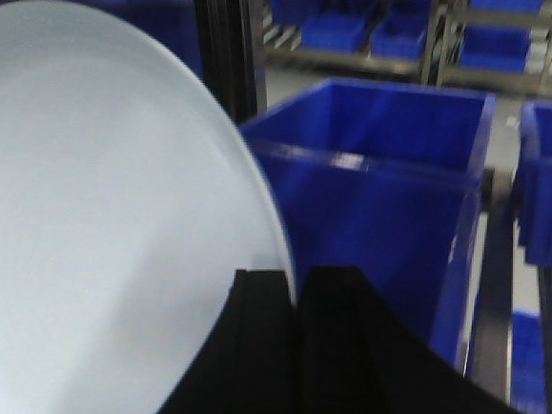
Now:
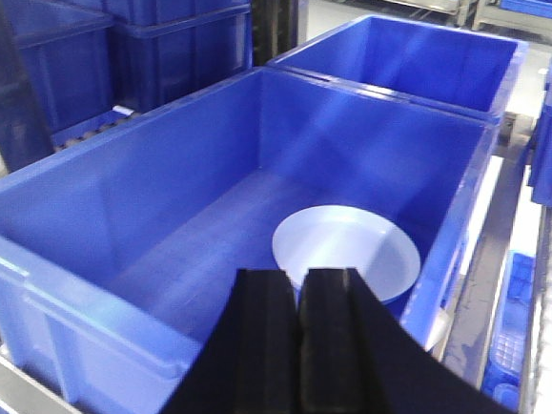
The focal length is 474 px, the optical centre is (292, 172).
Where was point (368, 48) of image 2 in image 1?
[333, 114]
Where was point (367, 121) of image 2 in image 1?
[336, 193]
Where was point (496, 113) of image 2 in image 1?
[475, 175]
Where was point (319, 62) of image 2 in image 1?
[281, 132]
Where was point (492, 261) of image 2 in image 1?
[496, 344]
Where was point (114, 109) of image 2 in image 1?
hidden
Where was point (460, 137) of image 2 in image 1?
[441, 203]
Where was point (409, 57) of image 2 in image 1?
[376, 120]
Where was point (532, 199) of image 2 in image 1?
[526, 261]
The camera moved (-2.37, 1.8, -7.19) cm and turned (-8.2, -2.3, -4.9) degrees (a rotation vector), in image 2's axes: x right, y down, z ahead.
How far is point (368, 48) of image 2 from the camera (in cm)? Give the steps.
In image 1: (333, 114)
Lens distortion: small
Without the rotation = (333, 114) rotated by (8.2, 2.3, 4.9) degrees = (362, 48)
Shift in x = 362 - 368 = -6 px, too small to triangulate
Estimated depth ≈ 105.2 cm
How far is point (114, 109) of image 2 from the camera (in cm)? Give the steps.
In image 1: hidden, so can't triangulate
Estimated depth ≈ 86.4 cm
